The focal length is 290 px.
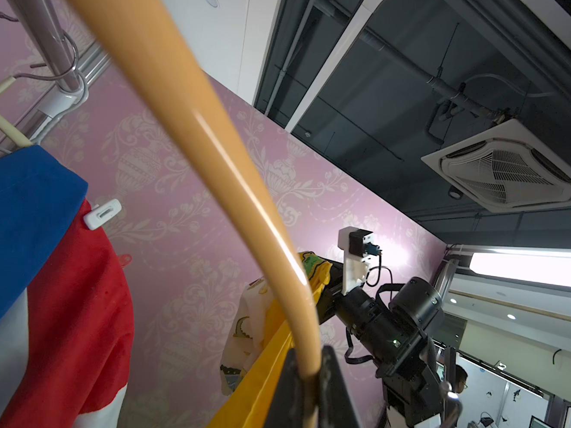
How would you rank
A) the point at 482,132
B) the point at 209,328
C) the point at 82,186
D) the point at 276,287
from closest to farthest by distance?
the point at 276,287, the point at 82,186, the point at 209,328, the point at 482,132

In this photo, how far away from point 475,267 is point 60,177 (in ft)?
2.671

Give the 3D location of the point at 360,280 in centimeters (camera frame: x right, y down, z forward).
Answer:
(11.7, 9.4, 44.4)

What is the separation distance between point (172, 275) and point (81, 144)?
0.322 m

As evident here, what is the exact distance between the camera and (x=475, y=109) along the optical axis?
195.8 centimetres

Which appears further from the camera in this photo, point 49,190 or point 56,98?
point 56,98

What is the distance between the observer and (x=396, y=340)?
39.7 cm

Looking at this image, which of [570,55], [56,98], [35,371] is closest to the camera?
[35,371]

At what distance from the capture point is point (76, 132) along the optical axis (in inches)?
25.46

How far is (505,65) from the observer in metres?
2.055

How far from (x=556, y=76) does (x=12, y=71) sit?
2434 mm

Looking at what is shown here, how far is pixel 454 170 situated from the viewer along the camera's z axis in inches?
97.26

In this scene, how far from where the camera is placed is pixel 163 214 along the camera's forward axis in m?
0.679

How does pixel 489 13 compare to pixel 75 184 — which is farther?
pixel 489 13

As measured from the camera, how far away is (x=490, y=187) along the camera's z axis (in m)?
2.404

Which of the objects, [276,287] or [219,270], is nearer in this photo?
[276,287]

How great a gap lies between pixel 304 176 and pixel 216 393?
511 millimetres

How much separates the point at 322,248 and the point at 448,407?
413 millimetres

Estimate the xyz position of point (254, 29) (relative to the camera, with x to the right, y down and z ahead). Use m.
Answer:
(-0.241, -1.354, 2.224)

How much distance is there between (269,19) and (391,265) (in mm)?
1959

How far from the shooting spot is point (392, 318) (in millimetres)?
420

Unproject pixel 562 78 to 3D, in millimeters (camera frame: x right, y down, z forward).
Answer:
(1694, -775, 1579)

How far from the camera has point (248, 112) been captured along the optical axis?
73.8 cm
